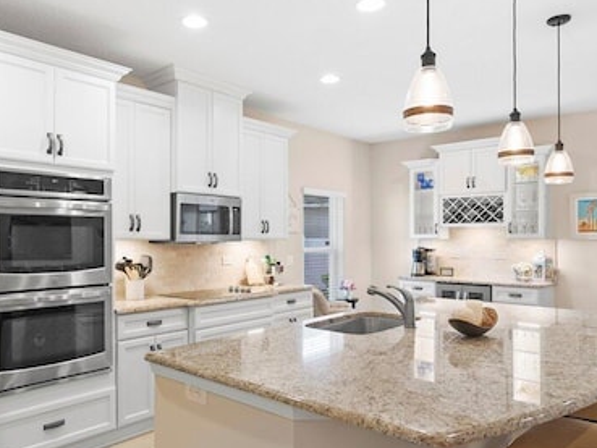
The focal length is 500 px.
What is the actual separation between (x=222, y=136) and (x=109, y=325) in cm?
194

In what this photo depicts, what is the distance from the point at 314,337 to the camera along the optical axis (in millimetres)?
2286

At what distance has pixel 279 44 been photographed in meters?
3.56

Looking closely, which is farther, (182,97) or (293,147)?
(293,147)

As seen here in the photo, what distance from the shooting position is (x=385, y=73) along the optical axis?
167 inches

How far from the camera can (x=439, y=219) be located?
631cm

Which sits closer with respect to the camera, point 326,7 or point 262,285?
point 326,7

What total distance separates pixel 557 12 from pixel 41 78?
10.3ft

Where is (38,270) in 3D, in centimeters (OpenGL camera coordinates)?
(-151, -27, -279)

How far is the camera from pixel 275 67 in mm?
4019

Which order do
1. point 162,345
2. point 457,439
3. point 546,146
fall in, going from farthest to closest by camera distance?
1. point 546,146
2. point 162,345
3. point 457,439

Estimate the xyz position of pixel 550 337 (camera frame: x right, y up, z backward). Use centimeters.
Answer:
(110, -50, -233)

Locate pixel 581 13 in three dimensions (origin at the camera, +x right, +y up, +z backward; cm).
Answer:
(169, 127, -323)

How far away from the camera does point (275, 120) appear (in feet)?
18.4

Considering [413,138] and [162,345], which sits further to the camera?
[413,138]

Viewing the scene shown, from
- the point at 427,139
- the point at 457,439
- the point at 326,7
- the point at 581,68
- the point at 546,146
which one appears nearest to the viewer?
the point at 457,439

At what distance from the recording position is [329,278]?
6.45 meters

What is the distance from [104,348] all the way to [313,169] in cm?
363

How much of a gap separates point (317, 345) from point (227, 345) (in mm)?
380

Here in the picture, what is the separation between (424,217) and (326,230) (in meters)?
1.25

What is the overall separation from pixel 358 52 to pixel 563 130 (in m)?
3.16

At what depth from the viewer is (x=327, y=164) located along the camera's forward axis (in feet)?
20.9

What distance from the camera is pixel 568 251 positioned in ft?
18.7
